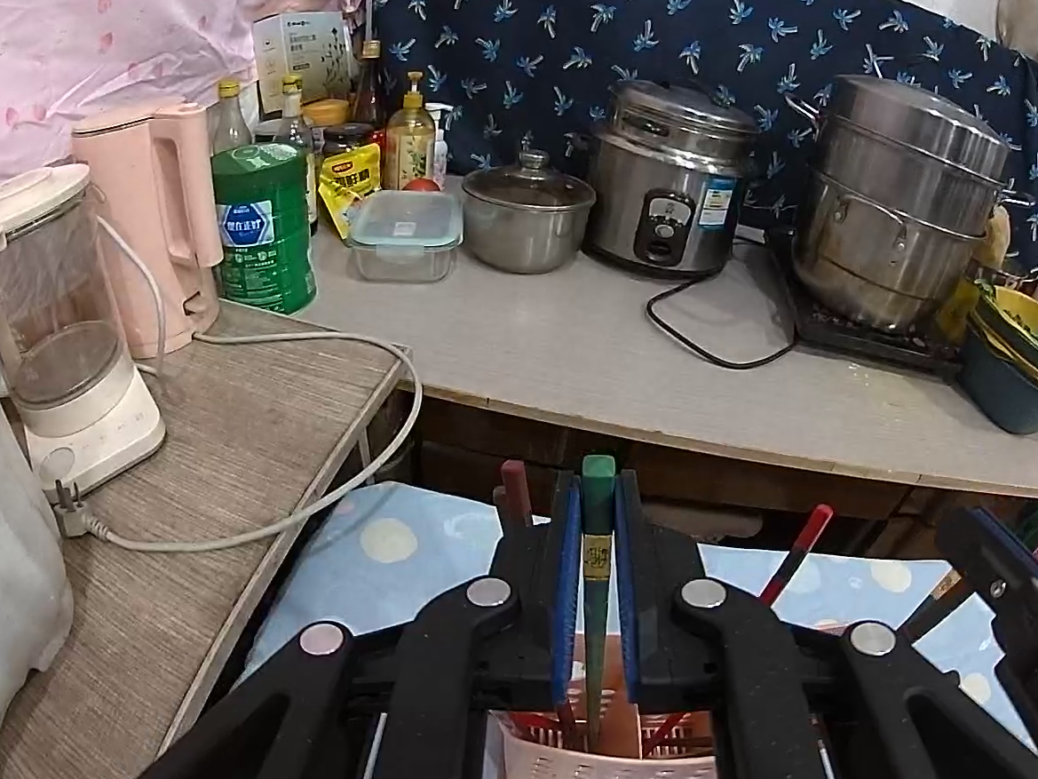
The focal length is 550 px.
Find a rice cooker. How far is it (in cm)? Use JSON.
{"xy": [671, 162], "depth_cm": 68.6}
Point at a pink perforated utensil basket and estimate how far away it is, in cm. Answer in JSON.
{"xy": [548, 775], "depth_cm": 20.4}
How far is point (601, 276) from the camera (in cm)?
77.3
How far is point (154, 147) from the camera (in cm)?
33.9
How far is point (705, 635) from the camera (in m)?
0.07
